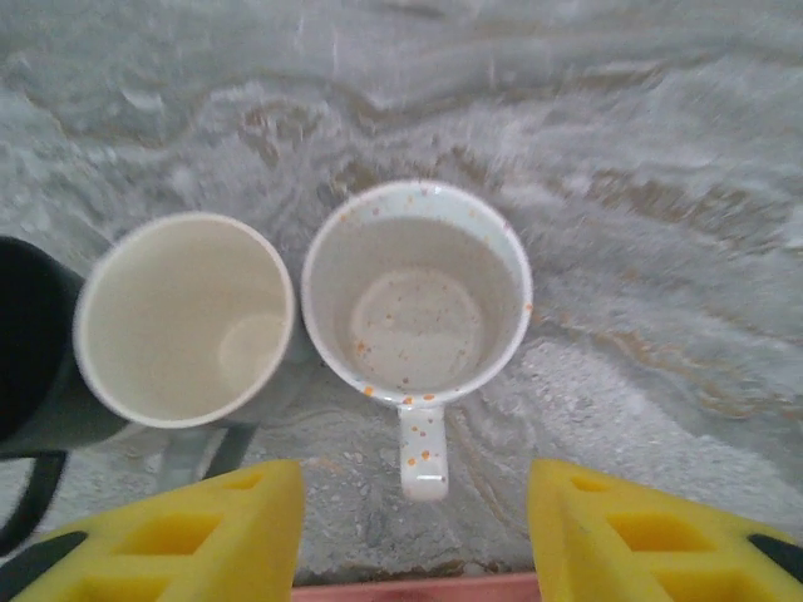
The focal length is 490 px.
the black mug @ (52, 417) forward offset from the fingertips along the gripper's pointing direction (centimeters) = 7.3
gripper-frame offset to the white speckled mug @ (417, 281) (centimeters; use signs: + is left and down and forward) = (-0.2, 4.1, 19.4)
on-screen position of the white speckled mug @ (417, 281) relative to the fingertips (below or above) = above
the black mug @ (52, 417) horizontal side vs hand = left
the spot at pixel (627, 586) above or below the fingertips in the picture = below
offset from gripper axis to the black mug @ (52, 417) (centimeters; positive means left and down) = (13.3, 4.4)
